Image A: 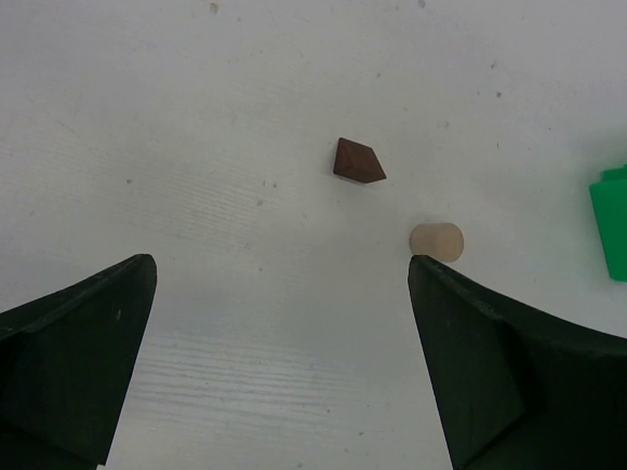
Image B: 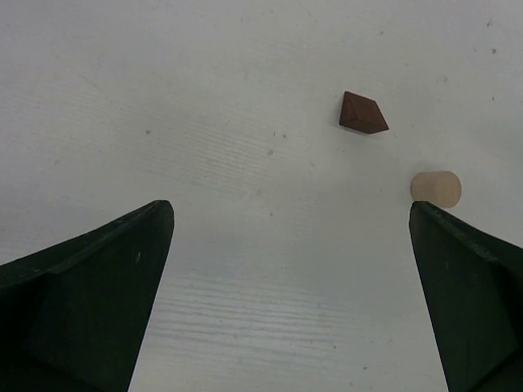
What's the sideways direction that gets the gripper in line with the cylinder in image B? right
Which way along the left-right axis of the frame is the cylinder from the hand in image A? right
